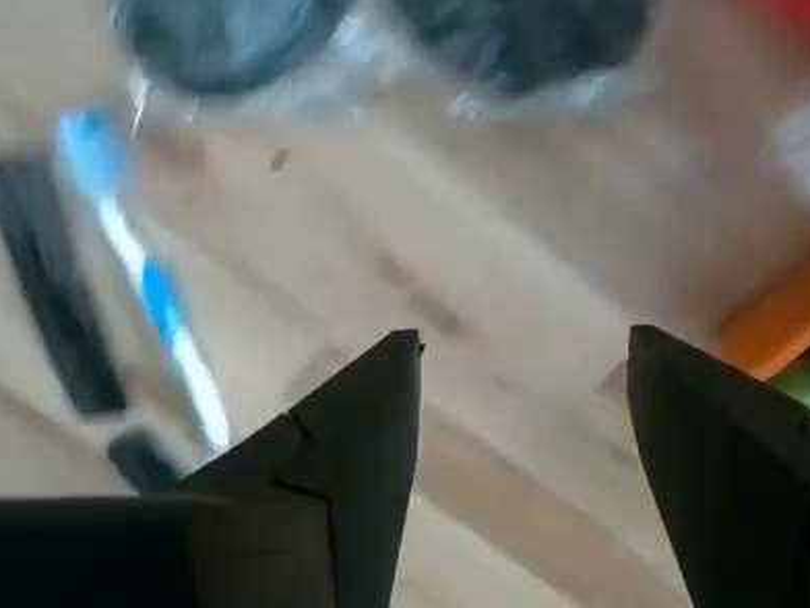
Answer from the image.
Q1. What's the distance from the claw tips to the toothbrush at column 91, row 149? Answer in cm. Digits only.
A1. 22.3

